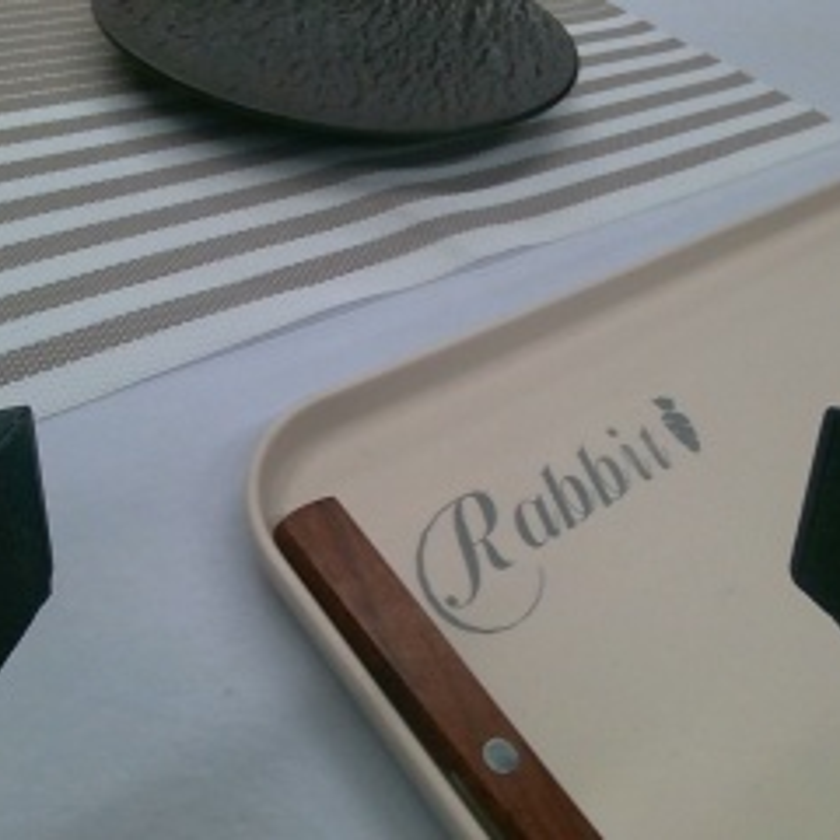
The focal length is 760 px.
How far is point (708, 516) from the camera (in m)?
0.190
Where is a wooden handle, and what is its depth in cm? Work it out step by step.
Pixel: (477, 743)
Opposite edges: (401, 710), (462, 662)
Apparent size = sqrt((462 - 401)^2 + (710 - 662)^2) = 78 px
True size ≈ 1.4 cm
Distance = focal length * true size / apparent size = 760 * 1.4 / 78 = 13.6 cm
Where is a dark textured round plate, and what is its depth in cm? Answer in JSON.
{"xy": [379, 68], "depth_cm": 32.7}
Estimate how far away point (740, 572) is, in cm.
18.1
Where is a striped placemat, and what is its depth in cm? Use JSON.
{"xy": [26, 232], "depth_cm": 23.3}
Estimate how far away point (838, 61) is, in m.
0.440
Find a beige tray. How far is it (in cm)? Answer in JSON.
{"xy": [712, 719], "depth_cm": 15.6}
